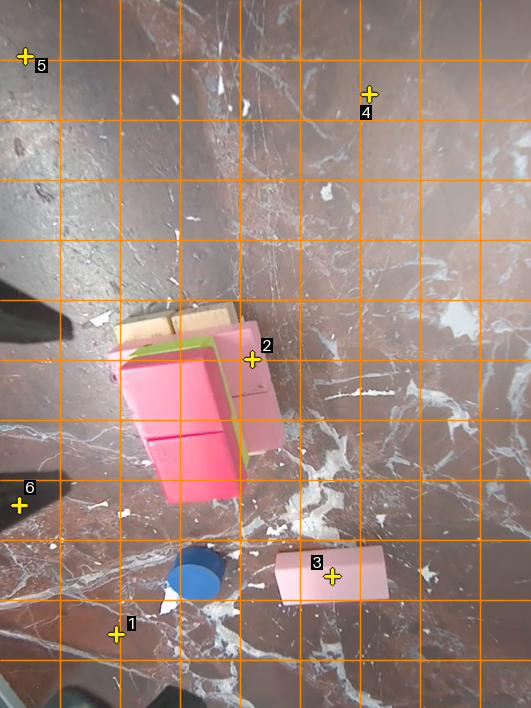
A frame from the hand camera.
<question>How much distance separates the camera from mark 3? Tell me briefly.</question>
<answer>24.0 centimetres.</answer>
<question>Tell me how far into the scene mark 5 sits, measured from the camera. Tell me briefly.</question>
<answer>That's 19.3 centimetres.</answer>
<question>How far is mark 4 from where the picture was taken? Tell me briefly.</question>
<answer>I'd say 18.1 centimetres.</answer>
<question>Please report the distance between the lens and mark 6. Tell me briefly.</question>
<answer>Looks like 7.6 centimetres.</answer>
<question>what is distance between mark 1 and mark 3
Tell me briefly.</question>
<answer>approx 16.3 centimetres</answer>
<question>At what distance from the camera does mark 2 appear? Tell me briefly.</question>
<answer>Maybe 18.8 centimetres.</answer>
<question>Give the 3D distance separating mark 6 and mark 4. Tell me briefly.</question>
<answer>17.9 centimetres or so.</answer>
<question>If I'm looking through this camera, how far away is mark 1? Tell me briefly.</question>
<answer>The depth is 29.7 centimetres.</answer>
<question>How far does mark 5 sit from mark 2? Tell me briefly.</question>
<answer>Roughly 14.1 centimetres in a straight line.</answer>
